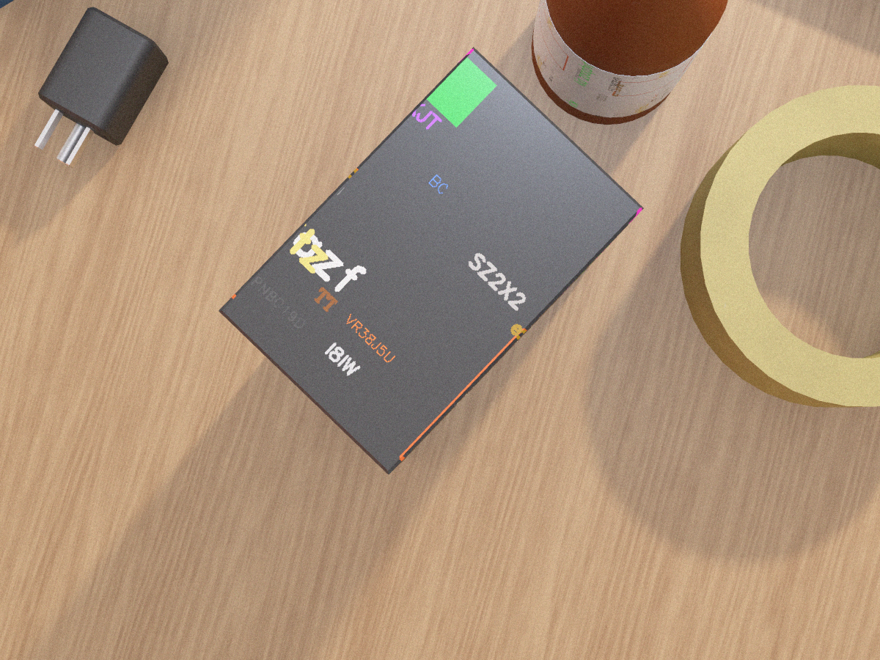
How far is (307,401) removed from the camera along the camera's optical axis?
0.59 m

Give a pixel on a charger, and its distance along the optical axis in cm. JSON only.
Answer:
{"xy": [100, 83], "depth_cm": 56.4}

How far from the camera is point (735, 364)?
1.887 ft

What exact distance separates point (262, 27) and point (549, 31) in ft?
0.41

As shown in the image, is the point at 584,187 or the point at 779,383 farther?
the point at 779,383

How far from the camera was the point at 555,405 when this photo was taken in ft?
1.94

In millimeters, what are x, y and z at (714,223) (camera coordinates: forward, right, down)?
(546, 92, -36)

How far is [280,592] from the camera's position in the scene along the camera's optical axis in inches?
23.15

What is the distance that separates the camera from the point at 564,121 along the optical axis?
1.958 ft

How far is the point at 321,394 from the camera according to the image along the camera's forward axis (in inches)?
16.96

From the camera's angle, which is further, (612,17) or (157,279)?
(157,279)

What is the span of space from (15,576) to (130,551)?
0.04m

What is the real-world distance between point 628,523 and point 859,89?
172 millimetres

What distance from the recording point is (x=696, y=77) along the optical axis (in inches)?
23.51

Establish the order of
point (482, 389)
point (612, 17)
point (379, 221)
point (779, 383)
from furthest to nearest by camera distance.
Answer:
point (482, 389) > point (779, 383) > point (612, 17) > point (379, 221)

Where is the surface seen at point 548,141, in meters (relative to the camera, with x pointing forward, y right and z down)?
(0.434, 0.029, -0.050)

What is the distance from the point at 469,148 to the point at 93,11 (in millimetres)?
194

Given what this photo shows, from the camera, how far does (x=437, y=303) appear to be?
0.43 metres
